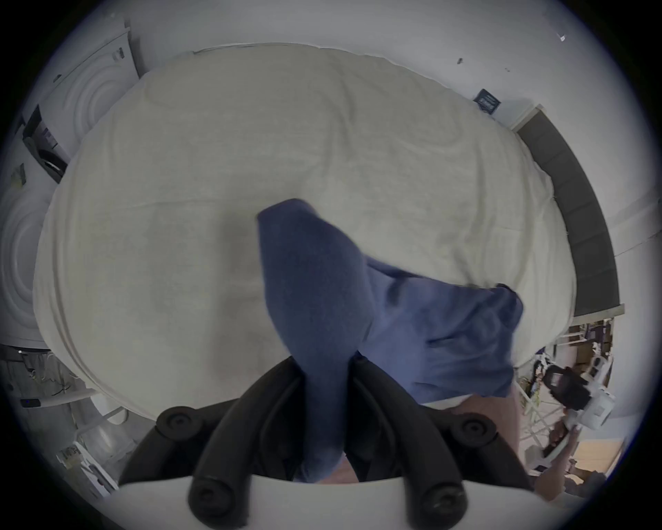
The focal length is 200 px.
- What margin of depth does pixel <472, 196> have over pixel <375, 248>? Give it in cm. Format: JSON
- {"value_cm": 7.5}
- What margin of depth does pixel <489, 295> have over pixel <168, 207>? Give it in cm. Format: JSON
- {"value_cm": 5.2}
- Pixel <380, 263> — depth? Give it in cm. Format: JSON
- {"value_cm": 23.4}
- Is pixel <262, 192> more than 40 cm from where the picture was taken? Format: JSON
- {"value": false}
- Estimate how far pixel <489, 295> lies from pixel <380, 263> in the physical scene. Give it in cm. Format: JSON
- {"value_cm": 20.1}
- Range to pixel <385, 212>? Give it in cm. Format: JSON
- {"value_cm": 25.4}
